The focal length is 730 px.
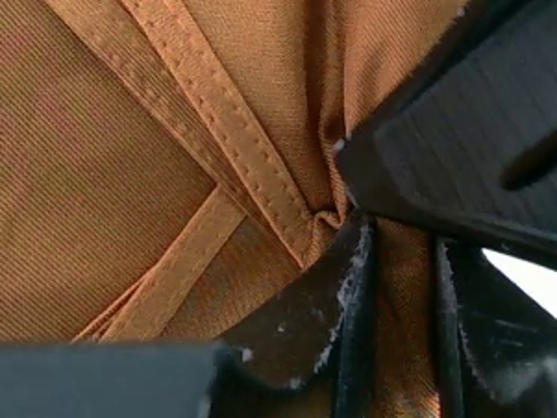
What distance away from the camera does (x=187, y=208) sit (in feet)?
0.455

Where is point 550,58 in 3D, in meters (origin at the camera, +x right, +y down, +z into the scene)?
(0.037, -0.021, 0.095)

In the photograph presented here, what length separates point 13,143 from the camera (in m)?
0.124

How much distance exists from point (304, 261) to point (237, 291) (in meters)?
0.014

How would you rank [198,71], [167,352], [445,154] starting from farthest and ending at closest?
[198,71]
[445,154]
[167,352]

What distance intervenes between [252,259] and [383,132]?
39 millimetres

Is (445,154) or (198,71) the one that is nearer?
(445,154)

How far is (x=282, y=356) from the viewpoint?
8.0 cm

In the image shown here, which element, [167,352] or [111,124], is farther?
[111,124]

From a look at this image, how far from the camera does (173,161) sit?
136mm

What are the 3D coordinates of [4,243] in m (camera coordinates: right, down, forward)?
(-0.043, 0.005, 0.125)

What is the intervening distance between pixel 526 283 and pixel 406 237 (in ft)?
0.225

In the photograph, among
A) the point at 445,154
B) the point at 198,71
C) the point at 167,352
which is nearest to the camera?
the point at 167,352

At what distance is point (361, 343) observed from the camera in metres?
0.104

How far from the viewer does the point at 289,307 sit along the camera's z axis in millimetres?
96

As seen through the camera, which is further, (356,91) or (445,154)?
(356,91)

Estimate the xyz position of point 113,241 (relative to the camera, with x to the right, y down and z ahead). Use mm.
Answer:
(-28, 5, 134)

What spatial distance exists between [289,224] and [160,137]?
1.15 inches

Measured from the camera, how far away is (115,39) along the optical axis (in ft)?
0.413

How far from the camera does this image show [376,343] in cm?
13.0

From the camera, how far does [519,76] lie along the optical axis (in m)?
0.099
